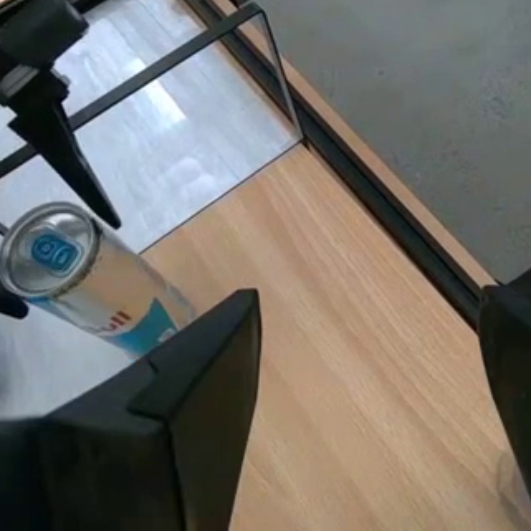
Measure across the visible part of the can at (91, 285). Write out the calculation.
Actual size ~ 4.9 cm
Opposite edges: (66, 320), (123, 244)
Size in pixels = sqrt((123 - 66)**2 + (320 - 244)**2) = 95 px
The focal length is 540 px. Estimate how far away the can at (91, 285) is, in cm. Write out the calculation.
Depth = focal length * actual size / size in pixels = 540 * 4.9 / 95 = 27.9 cm
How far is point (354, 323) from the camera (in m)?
0.36
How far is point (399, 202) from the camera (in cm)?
42.3
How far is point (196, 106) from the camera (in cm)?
53.7
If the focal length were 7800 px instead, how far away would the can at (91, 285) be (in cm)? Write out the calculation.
Depth = focal length * actual size / size in pixels = 7800 * 4.9 / 95 = 402.3 cm
